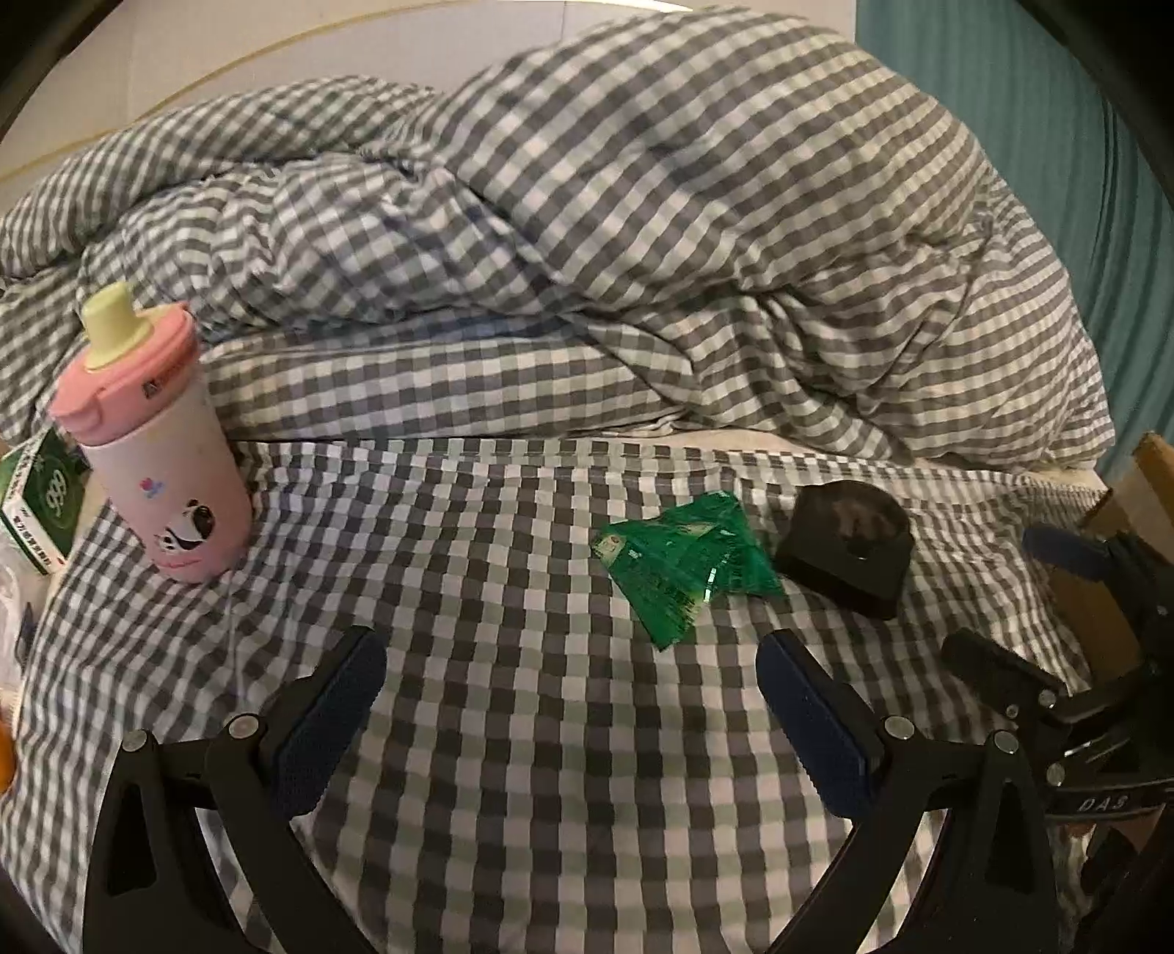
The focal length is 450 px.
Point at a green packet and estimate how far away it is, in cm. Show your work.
Location: (698, 551)
Edges: (623, 593), (751, 531)
Apparent span = √((751 − 623)² + (593 − 531)²) = 142 px
True span ≈ 6.4 cm
Depth = focal length × true span / apparent span = 450 × 6.4 / 142 = 20.3 cm
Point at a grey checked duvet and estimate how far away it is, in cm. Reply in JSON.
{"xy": [682, 220], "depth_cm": 19.7}
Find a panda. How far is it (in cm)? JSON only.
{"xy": [185, 531], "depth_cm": 16.9}
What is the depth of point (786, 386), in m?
0.269
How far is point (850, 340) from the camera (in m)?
0.242
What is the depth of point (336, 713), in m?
0.077
